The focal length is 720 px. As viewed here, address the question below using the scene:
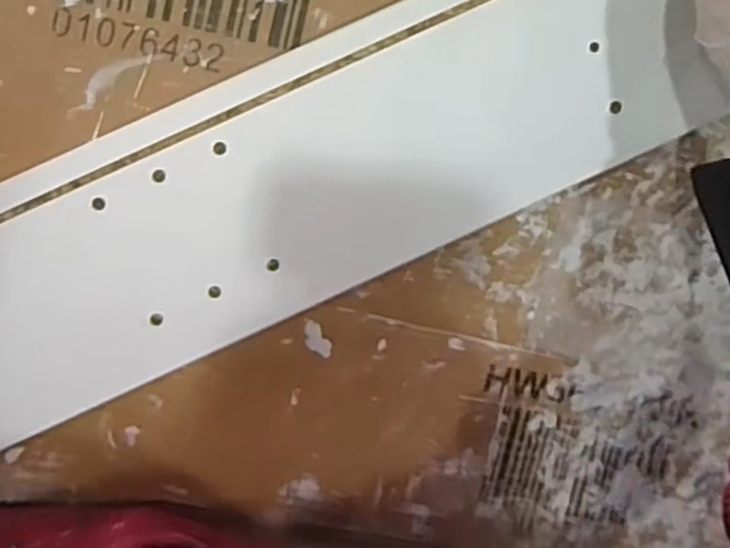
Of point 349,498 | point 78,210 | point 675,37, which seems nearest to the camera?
point 78,210

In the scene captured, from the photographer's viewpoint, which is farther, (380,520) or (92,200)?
(380,520)

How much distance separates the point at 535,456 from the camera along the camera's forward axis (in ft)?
1.425

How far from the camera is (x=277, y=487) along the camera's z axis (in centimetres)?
40.3

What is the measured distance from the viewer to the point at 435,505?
427 mm

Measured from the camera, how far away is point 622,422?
0.442 m

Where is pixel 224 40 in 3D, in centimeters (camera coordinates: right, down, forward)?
(-6.9, -11.4, 33.4)

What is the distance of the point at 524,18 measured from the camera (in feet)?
1.157

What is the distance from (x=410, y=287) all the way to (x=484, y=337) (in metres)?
0.050

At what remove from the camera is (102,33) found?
0.318 meters

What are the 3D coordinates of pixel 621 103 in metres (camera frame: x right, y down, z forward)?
(0.125, -0.087, 0.378)

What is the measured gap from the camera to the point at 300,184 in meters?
0.349

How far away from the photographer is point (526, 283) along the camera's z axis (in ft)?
1.335

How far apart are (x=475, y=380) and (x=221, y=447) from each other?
0.463 feet

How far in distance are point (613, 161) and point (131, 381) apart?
26.7 centimetres

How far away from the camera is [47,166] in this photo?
1.056 ft

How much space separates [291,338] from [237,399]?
0.142 ft

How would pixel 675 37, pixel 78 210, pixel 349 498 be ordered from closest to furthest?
pixel 78 210
pixel 675 37
pixel 349 498

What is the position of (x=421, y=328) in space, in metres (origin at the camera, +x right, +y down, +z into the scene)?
(0.026, 0.026, 0.399)

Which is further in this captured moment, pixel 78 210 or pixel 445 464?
pixel 445 464

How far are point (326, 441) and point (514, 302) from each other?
124 millimetres

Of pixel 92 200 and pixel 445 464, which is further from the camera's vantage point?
pixel 445 464

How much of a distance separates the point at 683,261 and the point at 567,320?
70mm
